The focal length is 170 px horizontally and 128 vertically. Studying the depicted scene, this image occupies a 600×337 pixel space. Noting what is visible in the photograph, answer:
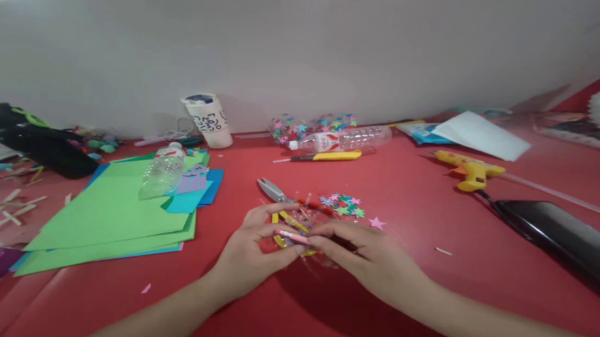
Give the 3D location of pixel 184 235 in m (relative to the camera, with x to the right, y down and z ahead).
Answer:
(-0.190, 0.147, 0.244)

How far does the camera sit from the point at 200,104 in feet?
1.22

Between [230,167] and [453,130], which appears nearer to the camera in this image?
[230,167]

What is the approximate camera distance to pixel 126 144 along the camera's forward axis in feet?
1.61

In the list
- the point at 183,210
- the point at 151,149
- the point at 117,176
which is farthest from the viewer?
the point at 151,149

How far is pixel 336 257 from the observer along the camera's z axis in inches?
6.56

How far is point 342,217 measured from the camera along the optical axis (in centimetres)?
29.9

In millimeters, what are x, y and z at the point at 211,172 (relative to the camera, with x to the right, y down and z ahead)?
(-213, 13, 384)

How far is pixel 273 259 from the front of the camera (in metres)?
0.16

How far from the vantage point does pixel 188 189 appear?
1.088 feet

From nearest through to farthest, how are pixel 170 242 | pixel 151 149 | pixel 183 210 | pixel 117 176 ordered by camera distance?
pixel 170 242
pixel 183 210
pixel 117 176
pixel 151 149

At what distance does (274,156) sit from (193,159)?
22.5 centimetres

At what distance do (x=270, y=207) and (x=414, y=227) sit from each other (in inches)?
9.13

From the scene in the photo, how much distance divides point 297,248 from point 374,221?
167mm

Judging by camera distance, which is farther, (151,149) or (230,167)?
(151,149)

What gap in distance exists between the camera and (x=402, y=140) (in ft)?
1.75

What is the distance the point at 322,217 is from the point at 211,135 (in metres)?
0.41

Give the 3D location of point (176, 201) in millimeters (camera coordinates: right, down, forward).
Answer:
(-250, 88, 303)

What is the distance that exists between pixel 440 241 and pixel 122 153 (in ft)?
2.59

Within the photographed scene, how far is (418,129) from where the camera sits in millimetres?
555

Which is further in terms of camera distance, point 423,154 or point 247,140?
point 247,140

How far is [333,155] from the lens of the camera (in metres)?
0.45

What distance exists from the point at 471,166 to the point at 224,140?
22.03 inches
